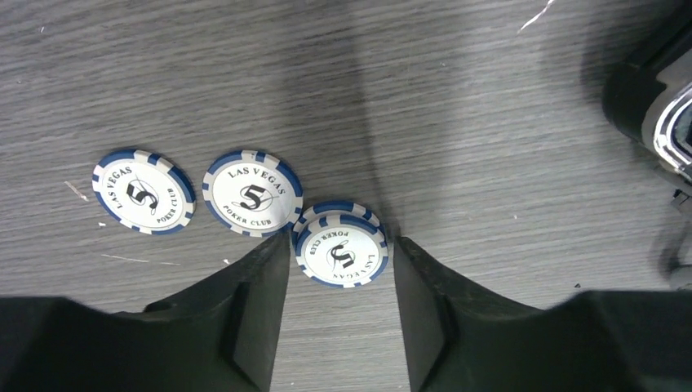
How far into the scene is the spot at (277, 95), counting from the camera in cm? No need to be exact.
12 centimetres
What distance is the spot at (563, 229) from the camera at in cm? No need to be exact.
15 centimetres
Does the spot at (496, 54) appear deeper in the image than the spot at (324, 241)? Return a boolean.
false
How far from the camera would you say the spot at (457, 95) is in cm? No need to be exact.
12 centimetres
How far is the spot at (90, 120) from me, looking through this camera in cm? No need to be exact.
13 centimetres
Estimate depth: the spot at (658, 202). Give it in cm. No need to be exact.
14 centimetres
